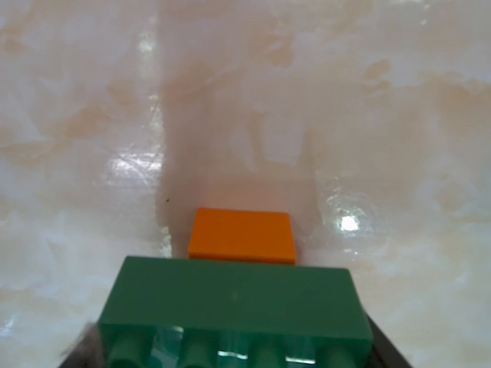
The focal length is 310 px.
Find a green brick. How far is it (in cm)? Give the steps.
Pixel: (252, 326)
Opposite edges: (102, 335), (369, 352)
Size in the image = √((369 − 102)² + (352 − 335)²) = 268 px
Real size ≈ 5.8 cm
Distance = focal length × real size / size in the image = 310 × 5.8 / 268 = 6.7 cm
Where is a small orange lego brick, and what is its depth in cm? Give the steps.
Pixel: (249, 237)
Opposite edges: (192, 233), (292, 239)
Size in the image = √((292 − 192)² + (239 − 233)²) = 100 px
Real size ≈ 3.0 cm
Distance = focal length × real size / size in the image = 310 × 3.0 / 100 = 9.3 cm
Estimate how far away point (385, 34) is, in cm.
7.6
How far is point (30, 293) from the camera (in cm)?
11.7
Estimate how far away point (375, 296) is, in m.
0.113
